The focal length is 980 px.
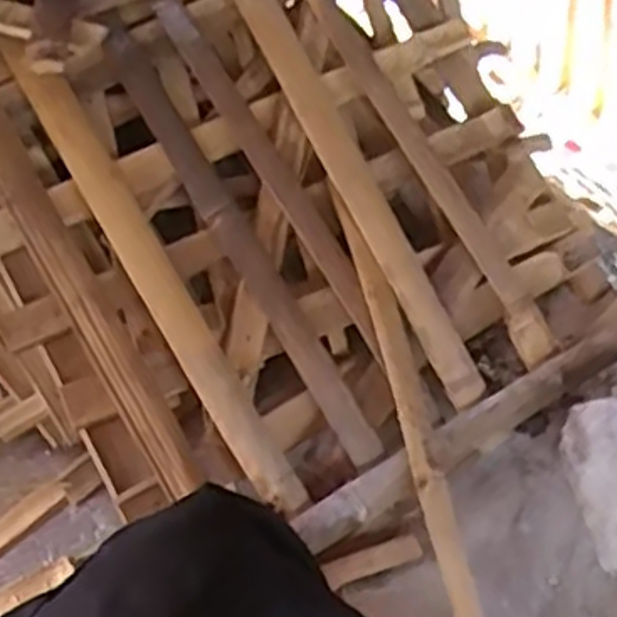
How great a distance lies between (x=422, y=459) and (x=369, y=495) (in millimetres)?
52

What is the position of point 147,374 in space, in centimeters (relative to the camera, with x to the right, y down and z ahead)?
(-12.6, 5.2, 77.6)

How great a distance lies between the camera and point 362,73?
92.2 centimetres

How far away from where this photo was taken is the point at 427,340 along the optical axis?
82.7cm

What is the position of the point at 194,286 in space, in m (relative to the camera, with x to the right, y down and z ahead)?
(-0.097, -0.018, 0.840)

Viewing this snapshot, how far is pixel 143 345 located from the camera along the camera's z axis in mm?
821

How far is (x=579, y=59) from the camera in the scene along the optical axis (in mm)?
2043

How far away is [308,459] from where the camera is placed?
31.53 inches

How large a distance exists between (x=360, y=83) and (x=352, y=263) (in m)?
0.181

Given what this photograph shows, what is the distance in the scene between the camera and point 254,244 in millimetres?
829

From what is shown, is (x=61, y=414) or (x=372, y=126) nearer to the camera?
(x=61, y=414)

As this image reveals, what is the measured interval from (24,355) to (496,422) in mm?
386

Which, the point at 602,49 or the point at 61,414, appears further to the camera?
the point at 602,49

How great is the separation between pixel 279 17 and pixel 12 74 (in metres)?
0.253

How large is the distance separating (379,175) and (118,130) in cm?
24.1

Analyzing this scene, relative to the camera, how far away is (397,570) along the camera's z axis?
0.778 m

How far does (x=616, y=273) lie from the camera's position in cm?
96.8

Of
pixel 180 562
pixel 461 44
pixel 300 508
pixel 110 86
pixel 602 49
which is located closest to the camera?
pixel 180 562

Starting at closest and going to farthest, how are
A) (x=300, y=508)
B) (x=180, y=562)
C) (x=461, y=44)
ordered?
(x=180, y=562) → (x=300, y=508) → (x=461, y=44)

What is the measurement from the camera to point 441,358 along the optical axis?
823mm

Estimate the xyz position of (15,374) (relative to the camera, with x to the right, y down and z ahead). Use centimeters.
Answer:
(-25.6, 5.8, 87.1)

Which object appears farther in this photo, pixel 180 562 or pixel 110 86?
pixel 110 86

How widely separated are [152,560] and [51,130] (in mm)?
403
